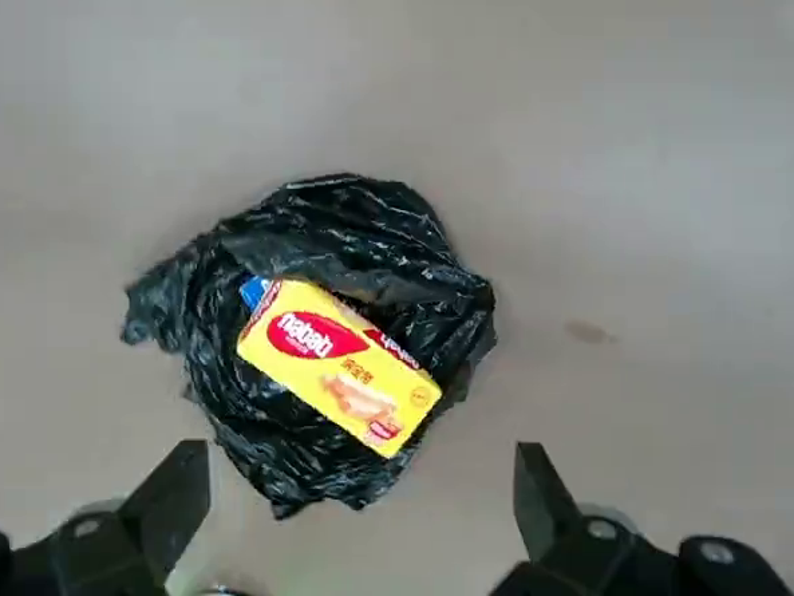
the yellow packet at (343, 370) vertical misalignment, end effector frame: 8.7 cm down
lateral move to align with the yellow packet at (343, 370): 4.8 cm left
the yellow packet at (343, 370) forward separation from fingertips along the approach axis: 36.8 cm
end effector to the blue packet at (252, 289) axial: 38.5 cm
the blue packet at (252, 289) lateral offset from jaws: 14.4 cm left
